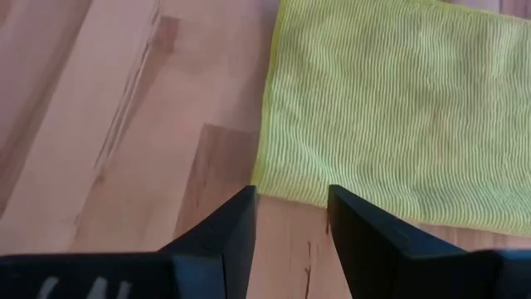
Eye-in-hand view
the lime green microfiber towel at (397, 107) lateral side relative to the gripper	right
EE-frame vertical error the lime green microfiber towel	up by 22 mm
gripper approach distance the lime green microfiber towel	68 mm
